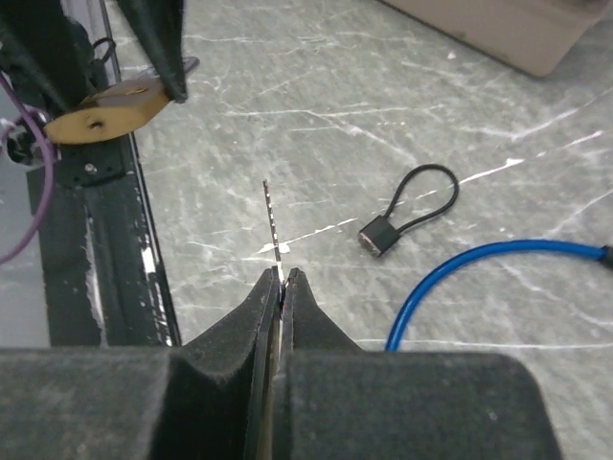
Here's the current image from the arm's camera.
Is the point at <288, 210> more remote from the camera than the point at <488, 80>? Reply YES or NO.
NO
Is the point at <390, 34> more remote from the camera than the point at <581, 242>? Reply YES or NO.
YES
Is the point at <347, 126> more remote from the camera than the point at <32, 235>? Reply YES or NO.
YES
